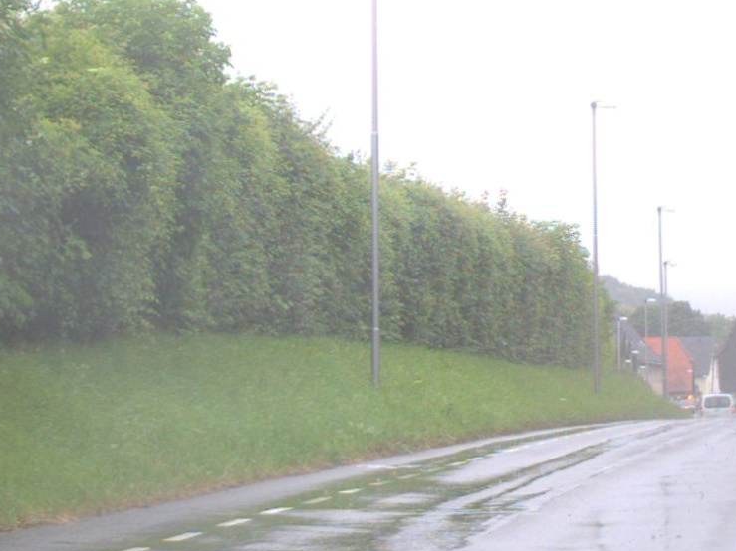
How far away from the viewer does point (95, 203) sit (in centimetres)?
3819

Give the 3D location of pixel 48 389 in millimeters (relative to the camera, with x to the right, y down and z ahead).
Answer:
(-3123, 1115, 33596)

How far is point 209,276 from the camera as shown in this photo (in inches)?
1737

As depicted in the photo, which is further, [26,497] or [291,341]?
[291,341]

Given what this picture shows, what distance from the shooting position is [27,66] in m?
31.9

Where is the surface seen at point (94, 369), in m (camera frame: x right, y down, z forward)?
(-2.87, 0.98, 36.05)

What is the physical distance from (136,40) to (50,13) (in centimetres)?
357

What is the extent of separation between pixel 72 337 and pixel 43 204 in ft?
10.8

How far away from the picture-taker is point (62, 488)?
2788 centimetres

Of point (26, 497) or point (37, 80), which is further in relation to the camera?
point (37, 80)

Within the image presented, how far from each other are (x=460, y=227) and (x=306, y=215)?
20349mm

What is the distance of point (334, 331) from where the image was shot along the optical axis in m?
56.5

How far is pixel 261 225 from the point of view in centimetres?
4802

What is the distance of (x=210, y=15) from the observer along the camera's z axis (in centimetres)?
4326

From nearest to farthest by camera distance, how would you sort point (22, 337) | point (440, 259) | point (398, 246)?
point (22, 337) → point (398, 246) → point (440, 259)

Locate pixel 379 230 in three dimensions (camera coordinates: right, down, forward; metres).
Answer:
(0.21, -0.80, 60.59)

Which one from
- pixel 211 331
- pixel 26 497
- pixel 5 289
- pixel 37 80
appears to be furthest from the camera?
pixel 211 331

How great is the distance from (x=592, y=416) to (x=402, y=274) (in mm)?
7205

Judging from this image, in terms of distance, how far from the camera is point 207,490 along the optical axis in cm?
3162

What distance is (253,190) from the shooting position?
144ft

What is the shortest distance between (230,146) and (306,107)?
31.1 feet

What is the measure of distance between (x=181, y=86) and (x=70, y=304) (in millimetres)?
5954

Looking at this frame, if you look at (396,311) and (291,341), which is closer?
(291,341)
